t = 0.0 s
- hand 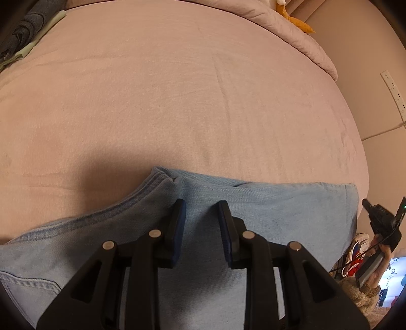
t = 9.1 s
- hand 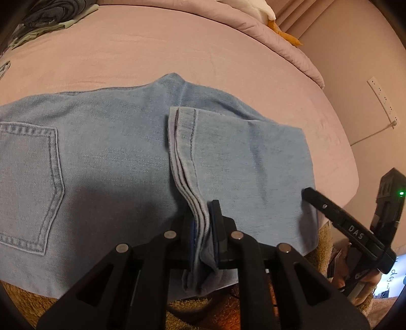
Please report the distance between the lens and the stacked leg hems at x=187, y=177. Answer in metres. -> Around 0.117 m.
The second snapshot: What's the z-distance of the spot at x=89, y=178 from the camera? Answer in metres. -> Around 0.090 m.
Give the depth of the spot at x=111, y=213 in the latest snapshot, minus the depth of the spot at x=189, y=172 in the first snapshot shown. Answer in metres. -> -0.031 m.
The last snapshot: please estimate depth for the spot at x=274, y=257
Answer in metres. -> Around 0.061 m.
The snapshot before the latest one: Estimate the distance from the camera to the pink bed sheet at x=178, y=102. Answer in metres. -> Around 0.133 m.
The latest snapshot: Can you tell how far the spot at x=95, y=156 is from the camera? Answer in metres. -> Around 0.097 m.
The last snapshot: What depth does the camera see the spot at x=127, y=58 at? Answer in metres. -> Around 0.149 m.
